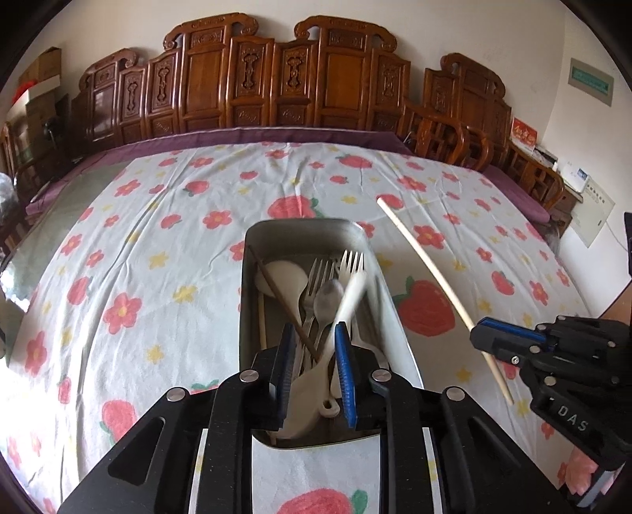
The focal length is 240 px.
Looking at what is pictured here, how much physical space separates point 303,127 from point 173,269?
105.2 cm

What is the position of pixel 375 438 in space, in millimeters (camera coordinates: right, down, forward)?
(49, 137, 158)

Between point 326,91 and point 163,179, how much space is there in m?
0.932

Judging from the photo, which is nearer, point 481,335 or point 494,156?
point 481,335

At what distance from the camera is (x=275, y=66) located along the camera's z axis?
84.5 centimetres

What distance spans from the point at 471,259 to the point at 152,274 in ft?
1.445

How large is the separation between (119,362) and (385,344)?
0.845 feet

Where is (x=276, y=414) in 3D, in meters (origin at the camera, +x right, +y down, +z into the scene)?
(-0.012, 0.045, 0.066)

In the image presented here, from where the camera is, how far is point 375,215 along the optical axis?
1.185ft

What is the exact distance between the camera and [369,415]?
0.064 m

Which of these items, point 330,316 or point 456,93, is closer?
point 330,316

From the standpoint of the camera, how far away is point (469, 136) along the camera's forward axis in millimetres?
602

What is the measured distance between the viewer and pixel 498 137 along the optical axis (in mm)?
1046

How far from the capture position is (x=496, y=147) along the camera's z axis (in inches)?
42.50

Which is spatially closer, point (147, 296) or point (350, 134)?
point (147, 296)

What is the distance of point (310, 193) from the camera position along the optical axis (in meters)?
0.384

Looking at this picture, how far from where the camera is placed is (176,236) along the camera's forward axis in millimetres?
291

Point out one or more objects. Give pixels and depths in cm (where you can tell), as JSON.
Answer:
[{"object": "cream spoon", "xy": [349, 300], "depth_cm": 19.9}, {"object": "chopstick", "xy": [432, 268]}, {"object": "metal tray", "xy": [290, 236], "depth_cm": 25.6}]
